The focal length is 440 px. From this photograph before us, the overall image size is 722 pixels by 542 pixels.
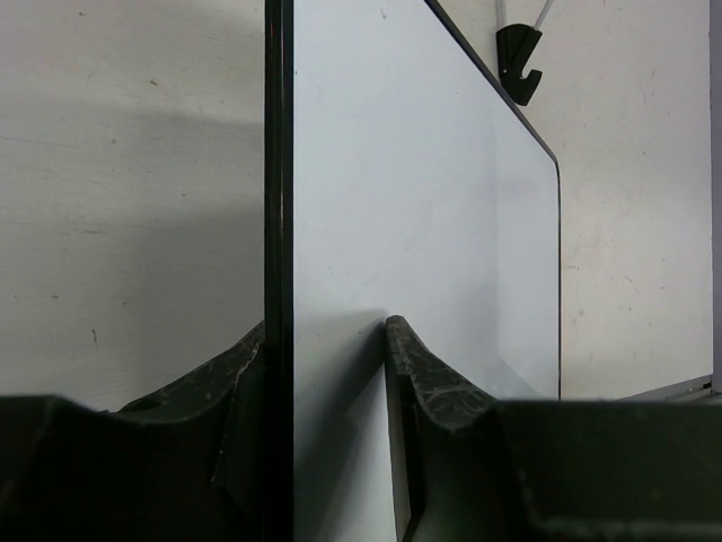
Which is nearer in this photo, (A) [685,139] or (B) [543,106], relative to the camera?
(B) [543,106]

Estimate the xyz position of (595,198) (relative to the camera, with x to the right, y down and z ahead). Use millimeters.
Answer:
(273, -87, 494)

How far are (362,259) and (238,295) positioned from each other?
169mm

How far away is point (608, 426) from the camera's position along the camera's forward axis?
0.108 ft

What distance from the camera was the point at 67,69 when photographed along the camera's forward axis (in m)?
0.236

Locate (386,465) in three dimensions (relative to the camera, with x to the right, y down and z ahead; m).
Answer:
(0.011, 0.063, 0.146)

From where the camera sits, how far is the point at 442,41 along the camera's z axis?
190 millimetres

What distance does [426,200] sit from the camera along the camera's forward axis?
173 mm

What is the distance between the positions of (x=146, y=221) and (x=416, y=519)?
235 mm

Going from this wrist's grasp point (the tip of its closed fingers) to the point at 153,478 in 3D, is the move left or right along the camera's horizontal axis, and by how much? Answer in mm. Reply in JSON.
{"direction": "left", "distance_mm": 19}

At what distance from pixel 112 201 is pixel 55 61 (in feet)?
0.254

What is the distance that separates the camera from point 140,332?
10.05 inches

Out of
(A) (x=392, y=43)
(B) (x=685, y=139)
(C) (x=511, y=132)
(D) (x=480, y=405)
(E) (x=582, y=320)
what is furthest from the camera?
(B) (x=685, y=139)

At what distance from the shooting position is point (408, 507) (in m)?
0.081

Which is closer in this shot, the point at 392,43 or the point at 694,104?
the point at 392,43

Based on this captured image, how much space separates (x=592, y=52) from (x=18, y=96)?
0.540m

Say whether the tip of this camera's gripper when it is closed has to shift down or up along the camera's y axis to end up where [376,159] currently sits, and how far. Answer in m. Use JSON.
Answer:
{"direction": "up", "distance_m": 0.054}

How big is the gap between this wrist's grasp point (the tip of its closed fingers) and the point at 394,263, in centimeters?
2.9

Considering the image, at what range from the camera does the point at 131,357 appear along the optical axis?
0.253 meters

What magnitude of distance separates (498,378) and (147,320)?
0.669 feet

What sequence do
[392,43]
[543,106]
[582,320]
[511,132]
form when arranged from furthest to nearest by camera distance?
[582,320], [543,106], [511,132], [392,43]

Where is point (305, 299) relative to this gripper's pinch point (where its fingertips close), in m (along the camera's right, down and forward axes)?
(-0.007, -0.011, -0.037)

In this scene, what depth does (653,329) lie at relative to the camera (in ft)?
1.843

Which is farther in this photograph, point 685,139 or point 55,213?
point 685,139

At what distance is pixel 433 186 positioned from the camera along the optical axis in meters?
0.179

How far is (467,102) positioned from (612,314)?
0.409m

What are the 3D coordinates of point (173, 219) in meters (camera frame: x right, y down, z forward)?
(-0.107, -0.033, 0.264)
